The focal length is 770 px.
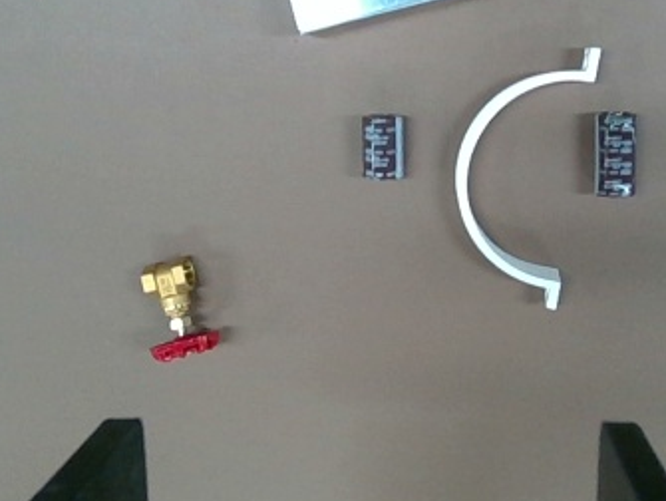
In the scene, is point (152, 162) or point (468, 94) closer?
point (468, 94)

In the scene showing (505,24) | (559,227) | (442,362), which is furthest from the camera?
(442,362)

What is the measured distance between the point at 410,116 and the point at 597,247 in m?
0.180

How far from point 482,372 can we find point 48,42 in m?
0.421

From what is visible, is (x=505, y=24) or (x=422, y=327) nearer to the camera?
(x=505, y=24)

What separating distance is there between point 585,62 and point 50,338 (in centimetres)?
47.1

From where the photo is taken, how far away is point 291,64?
0.574m

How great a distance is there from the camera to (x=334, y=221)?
604mm

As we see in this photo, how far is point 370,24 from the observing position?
22.05 inches

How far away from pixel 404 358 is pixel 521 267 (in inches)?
4.85

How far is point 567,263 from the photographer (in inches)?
23.46

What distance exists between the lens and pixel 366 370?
25.06 inches

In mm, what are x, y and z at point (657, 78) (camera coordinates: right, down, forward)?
(244, -129, 549)

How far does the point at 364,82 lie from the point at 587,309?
0.251 metres

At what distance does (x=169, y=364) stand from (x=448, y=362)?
0.224 m

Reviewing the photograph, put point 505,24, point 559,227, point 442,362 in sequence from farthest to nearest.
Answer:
point 442,362 → point 559,227 → point 505,24

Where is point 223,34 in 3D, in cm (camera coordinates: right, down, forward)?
(-8.1, -16.1, 57.2)

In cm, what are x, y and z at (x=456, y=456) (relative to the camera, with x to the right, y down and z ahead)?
(10.3, 16.9, 65.0)

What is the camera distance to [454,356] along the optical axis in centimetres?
62.6

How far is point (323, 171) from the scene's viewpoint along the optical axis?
59.5cm

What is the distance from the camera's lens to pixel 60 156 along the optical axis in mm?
610

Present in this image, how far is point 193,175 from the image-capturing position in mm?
605
